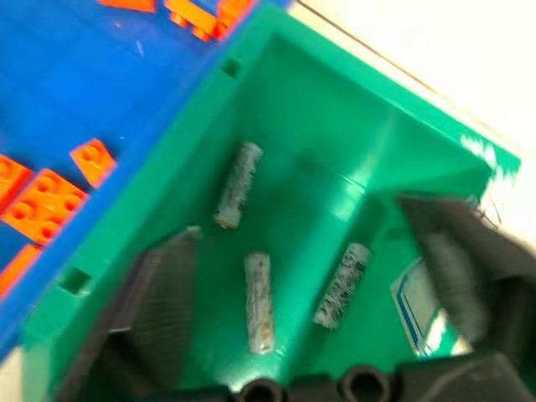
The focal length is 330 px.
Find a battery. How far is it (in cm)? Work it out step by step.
Location: (231, 204)
Edge pixels: (224, 227), (252, 143)
Size in the image = sqrt((252 - 224)^2 + (227 - 143)^2) = 89 px
Actual size: about 5.1 cm
Depth = focal length * actual size / size in the image = 330 * 5.1 / 89 = 18.9 cm
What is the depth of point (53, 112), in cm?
18.9
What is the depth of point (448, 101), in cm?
24.7
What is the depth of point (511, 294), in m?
0.062
